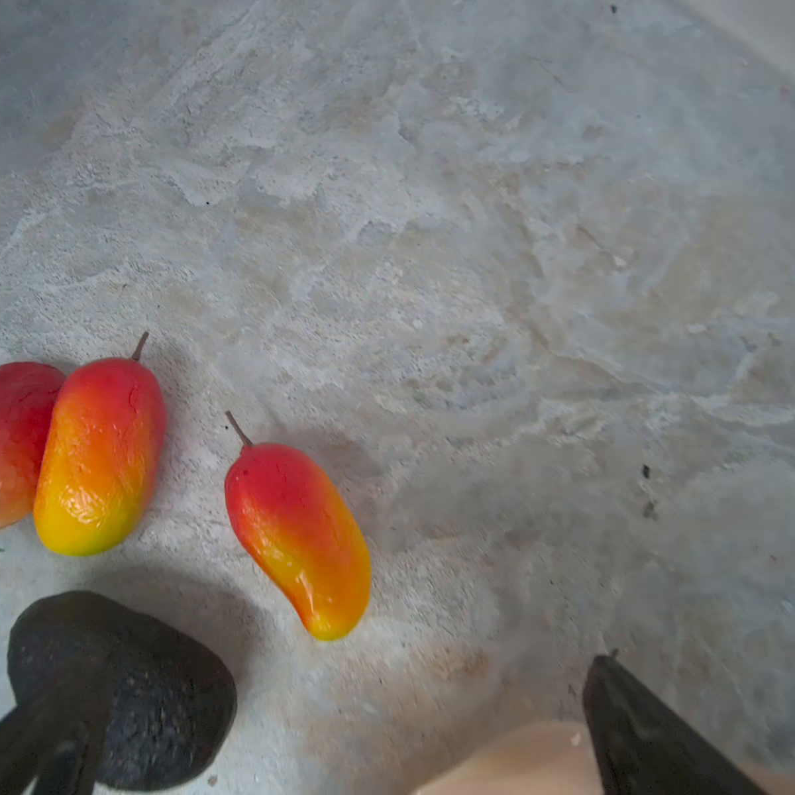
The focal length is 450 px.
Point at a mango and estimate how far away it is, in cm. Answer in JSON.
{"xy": [296, 528], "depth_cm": 18.0}
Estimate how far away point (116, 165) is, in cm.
25.6
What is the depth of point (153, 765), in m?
0.165
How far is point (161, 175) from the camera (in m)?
0.257
